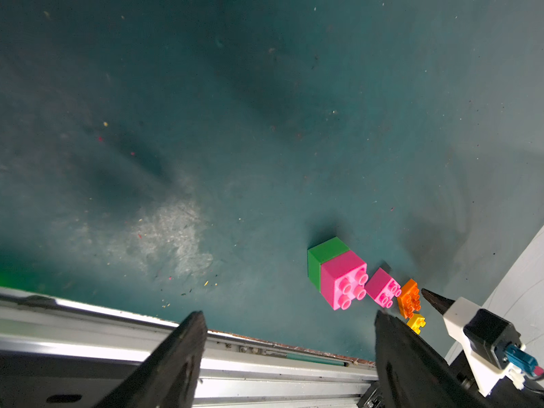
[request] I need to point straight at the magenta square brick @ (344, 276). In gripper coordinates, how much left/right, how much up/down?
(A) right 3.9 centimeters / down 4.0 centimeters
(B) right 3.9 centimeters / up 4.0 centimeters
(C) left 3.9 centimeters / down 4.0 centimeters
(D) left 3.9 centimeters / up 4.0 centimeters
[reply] A
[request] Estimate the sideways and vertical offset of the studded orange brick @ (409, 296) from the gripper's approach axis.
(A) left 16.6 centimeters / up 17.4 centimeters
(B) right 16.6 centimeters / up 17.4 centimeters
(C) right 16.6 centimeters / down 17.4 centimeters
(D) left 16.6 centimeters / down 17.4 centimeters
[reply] C
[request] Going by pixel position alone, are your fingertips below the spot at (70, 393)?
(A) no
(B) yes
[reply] A
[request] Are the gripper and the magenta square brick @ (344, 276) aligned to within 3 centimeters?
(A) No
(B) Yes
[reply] A
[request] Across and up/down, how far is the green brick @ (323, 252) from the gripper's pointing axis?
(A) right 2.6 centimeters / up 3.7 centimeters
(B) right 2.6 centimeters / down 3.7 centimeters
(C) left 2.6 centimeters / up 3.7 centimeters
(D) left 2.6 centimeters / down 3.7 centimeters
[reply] B
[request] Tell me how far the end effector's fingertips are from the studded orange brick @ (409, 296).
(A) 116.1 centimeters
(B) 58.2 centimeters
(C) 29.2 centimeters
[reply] C
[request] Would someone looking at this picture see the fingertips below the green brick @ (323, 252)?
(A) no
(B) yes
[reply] B
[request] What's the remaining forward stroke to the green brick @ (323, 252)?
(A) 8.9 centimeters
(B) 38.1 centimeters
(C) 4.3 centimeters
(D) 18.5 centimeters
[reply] A
